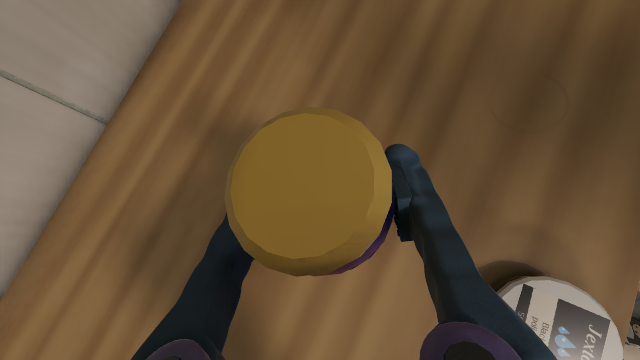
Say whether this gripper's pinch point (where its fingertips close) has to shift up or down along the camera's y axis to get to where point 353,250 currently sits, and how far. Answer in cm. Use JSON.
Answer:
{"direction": "down", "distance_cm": 1.7}

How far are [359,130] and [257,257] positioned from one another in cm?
4.8

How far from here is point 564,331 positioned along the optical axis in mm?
162

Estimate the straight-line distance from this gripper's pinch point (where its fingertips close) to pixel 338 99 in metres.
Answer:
0.150

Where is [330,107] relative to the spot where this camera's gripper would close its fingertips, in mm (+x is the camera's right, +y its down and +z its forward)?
(6, -74, 125)

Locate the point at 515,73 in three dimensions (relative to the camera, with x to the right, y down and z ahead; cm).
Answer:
(17.2, -9.4, 23.1)

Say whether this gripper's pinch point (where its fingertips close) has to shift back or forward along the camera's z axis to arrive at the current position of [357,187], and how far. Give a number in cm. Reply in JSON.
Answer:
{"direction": "back", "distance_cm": 6.4}

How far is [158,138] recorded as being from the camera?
0.296m

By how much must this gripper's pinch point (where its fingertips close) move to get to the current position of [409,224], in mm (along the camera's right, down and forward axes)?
(29, 15, -36)

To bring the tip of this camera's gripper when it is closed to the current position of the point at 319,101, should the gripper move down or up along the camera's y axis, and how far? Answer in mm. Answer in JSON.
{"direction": "up", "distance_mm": 81}

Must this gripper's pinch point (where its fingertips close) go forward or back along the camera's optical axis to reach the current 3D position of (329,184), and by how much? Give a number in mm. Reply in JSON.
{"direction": "back", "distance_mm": 62}

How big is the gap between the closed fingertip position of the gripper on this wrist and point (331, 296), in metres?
0.125

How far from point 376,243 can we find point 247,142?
0.184ft

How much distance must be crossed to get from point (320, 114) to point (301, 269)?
0.046 m

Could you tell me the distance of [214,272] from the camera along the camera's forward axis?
8.6 cm

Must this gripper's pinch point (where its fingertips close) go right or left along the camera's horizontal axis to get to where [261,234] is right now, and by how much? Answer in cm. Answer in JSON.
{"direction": "left", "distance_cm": 2.1}

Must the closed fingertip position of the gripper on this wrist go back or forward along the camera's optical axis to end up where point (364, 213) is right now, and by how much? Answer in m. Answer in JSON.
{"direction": "back", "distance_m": 0.066}

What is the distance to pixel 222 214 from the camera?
0.256 metres

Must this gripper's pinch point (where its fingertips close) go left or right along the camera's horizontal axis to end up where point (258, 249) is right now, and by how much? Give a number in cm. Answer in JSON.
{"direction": "left", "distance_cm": 2.2}

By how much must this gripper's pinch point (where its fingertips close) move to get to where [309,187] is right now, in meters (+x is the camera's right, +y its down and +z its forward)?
(-0.008, 0.001, -0.061)
